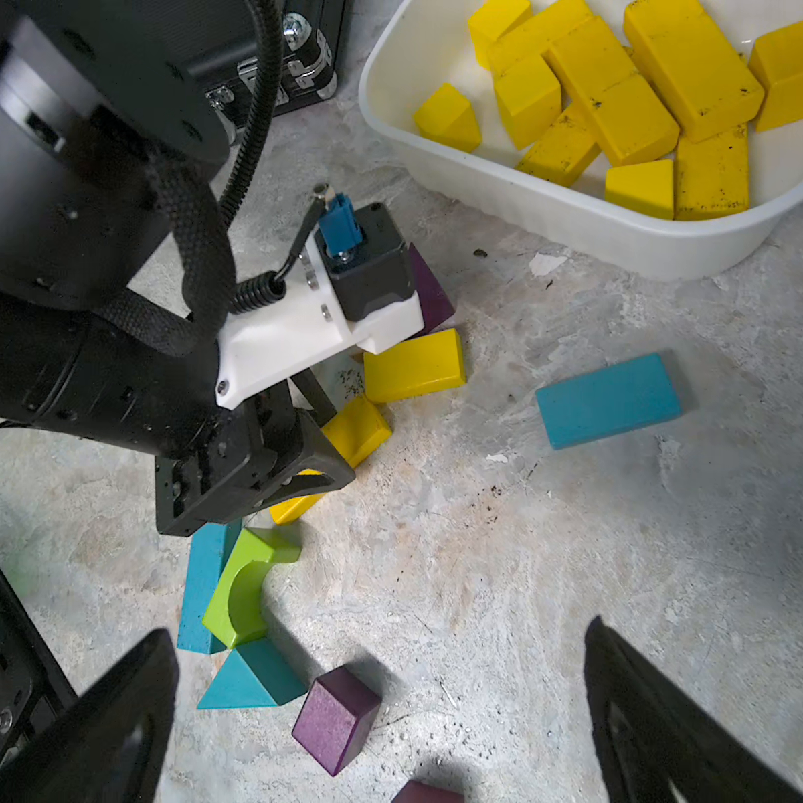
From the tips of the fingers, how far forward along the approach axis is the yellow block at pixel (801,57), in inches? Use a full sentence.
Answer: In the gripper's forward direction, the gap from the tips to the yellow block at pixel (801,57) measures 7.7 inches.
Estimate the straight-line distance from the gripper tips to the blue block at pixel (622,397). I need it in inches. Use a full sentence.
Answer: The distance from the fingertips to the blue block at pixel (622,397) is 7.3 inches.
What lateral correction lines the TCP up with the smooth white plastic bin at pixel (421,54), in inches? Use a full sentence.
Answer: Laterally, the smooth white plastic bin at pixel (421,54) lies away from the gripper tips by 1.3 inches right.
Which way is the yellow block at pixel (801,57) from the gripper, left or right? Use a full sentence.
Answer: Relative to my fingers, the yellow block at pixel (801,57) is on my right.
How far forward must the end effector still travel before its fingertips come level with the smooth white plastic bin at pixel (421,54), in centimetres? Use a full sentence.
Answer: The axial distance from the jaws to the smooth white plastic bin at pixel (421,54) is 30.5 centimetres.
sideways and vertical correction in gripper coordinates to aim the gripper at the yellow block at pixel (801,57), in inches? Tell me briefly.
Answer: Go 7.9 inches right and 5.0 inches up.
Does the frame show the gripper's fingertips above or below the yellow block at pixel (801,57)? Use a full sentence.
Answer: The gripper's fingertips appear below the yellow block at pixel (801,57) in the frame.
